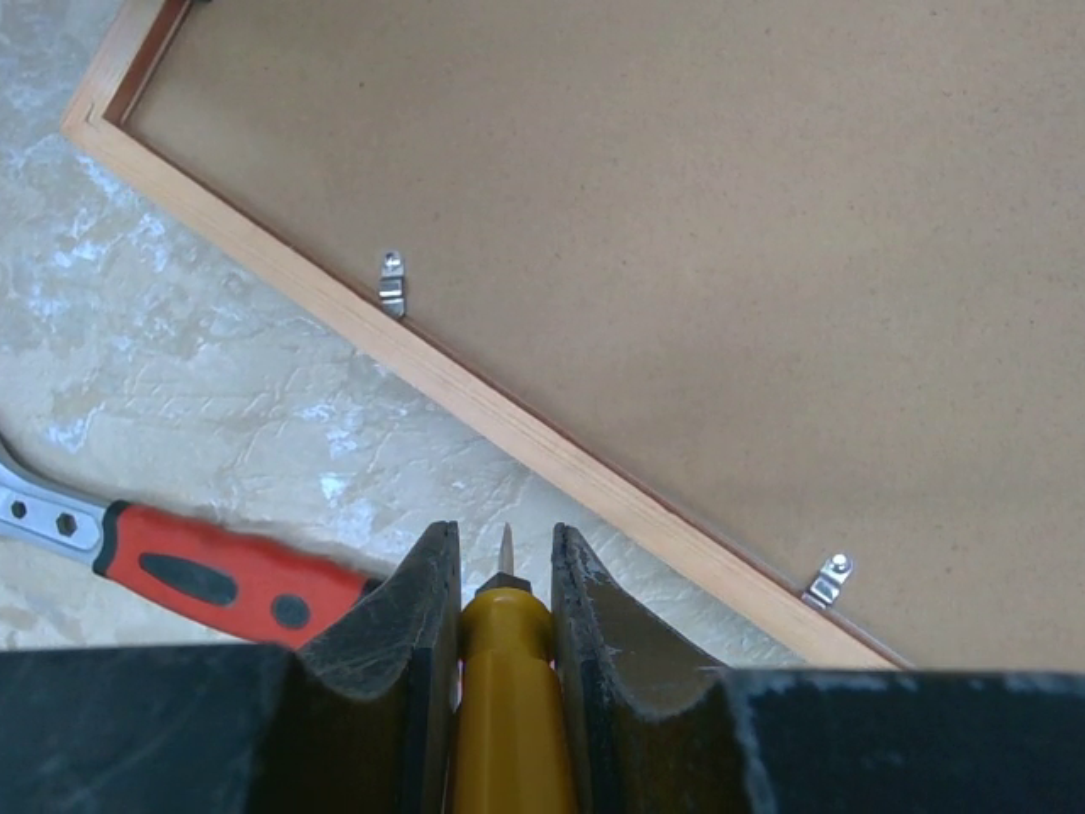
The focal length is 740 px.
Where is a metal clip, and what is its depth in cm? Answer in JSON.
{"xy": [394, 270], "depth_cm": 24.5}
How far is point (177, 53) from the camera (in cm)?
25.1
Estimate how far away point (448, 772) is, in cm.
9.0
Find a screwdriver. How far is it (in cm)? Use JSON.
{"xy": [514, 767], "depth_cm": 8.5}
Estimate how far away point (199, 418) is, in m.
0.273
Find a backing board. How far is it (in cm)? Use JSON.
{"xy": [809, 238], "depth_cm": 22.5}
